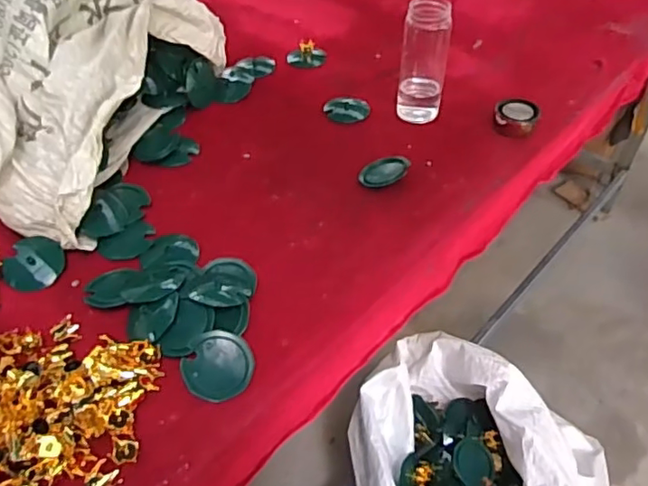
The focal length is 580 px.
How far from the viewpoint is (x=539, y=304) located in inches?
65.73

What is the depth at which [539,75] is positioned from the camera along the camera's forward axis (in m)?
1.04

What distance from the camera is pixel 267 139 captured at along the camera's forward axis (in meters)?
0.95

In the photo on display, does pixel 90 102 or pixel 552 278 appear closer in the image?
pixel 90 102

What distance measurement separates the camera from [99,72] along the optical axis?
0.78 meters

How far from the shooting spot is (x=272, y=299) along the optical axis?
2.268 feet

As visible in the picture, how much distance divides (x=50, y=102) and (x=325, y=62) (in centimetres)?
55.6

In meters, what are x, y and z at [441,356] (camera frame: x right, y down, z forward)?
(0.206, 0.199, 1.011)

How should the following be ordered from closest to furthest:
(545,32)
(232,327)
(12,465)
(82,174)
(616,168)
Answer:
(12,465)
(232,327)
(82,174)
(545,32)
(616,168)

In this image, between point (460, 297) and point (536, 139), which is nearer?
point (536, 139)

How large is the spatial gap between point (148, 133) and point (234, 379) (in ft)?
1.57

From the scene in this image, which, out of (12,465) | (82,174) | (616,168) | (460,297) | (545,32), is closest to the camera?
(12,465)

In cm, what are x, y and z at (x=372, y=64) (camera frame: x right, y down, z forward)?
(9.4, -34.5, 112.5)

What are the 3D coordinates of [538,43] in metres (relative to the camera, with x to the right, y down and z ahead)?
(0.420, -0.391, 1.149)

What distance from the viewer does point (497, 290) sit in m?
1.62

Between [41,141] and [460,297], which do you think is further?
[460,297]

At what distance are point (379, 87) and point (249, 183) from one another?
342mm

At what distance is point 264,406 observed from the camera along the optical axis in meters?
0.61

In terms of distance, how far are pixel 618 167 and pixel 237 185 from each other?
4.604 feet

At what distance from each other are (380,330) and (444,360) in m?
0.31

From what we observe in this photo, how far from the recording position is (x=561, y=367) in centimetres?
156.2

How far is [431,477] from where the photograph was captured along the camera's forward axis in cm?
97.5

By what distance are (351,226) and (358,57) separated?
49.9 cm
